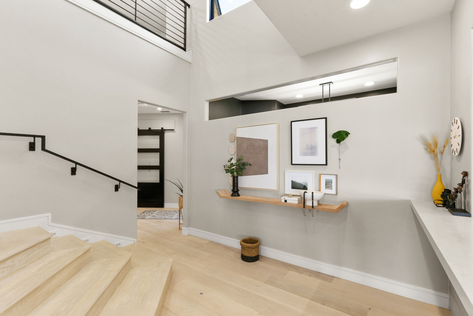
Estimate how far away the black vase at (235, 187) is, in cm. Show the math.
Endpoints: (233, 175), (235, 196)
True size ≈ 29.9 cm
Apparent size = √((235 - 233)² + (196 - 175)²) = 21 px
Focal length ≈ 230 px
Distance = focal length × true size / apparent size = 230 × 29.9 / 21 = 327.5 cm
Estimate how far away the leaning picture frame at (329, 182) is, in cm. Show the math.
Endpoints: (328, 174), (328, 194)
True size ≈ 22.7 cm
Apparent size = 194 - 174 = 20 px
Distance = focal length × true size / apparent size = 230 × 22.7 / 20 = 261.1 cm
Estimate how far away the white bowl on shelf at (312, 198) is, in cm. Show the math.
Endpoints: (300, 192), (324, 194)
True size ≈ 26.7 cm
Apparent size = √((324 - 300)² + (194 - 192)²) = 24 px
Distance = focal length × true size / apparent size = 230 × 26.7 / 24 = 255.9 cm
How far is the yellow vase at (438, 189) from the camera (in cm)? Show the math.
Endpoints: (440, 174), (435, 204)
True size ≈ 26.4 cm
Apparent size = √((440 - 435)² + (204 - 174)²) = 30 px
Distance = focal length × true size / apparent size = 230 × 26.4 / 30 = 202.4 cm
